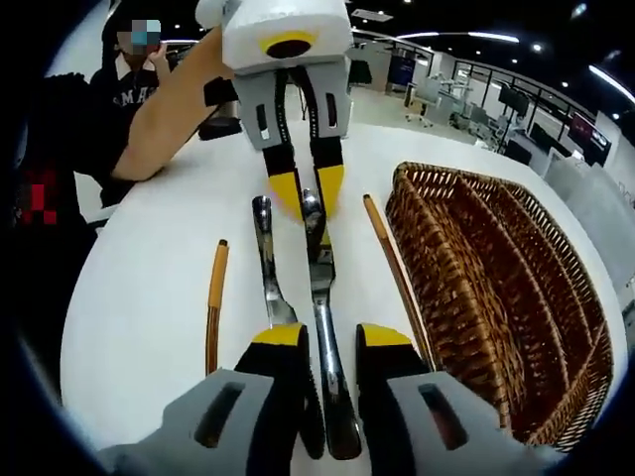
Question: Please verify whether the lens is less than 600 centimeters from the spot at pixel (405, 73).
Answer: Yep

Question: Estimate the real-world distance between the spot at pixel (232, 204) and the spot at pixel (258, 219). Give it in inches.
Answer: ~1.8 inches

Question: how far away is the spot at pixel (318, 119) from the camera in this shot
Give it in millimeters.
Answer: ~130 millimeters

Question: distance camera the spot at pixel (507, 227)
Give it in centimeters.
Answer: ~19.4 centimeters

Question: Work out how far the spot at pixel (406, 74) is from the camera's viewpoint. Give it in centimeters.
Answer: ~374.8 centimeters

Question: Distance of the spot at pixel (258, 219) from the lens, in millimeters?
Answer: ~189 millimeters

